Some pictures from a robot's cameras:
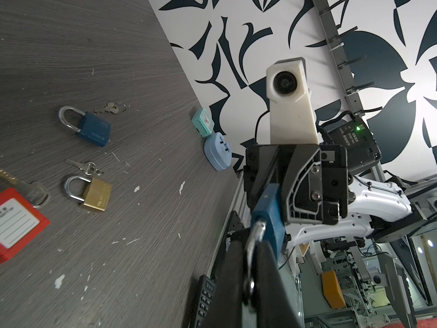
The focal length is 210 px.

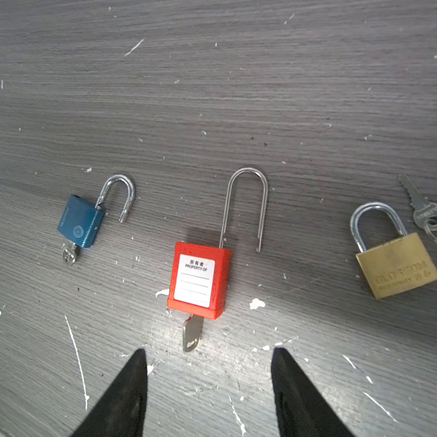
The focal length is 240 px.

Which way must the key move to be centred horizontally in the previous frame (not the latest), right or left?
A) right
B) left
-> A) right
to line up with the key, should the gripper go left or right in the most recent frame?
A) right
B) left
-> A) right
